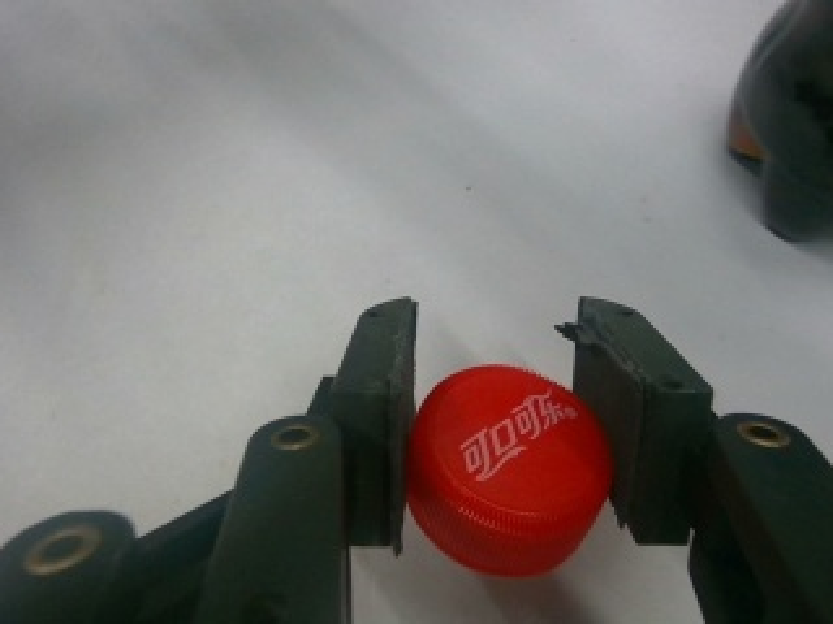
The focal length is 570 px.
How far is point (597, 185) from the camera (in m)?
0.14
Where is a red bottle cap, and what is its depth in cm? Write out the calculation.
Location: (508, 469)
Edge pixels: (458, 562), (549, 380)
Apparent size = sqrt((549 - 458)^2 + (562 - 380)^2) = 203 px
Actual size ≈ 2.9 cm
Distance from the camera = focal length * actual size / apparent size = 570 * 2.9 / 203 = 8.1 cm
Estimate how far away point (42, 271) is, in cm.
13.8
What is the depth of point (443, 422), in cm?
8.1
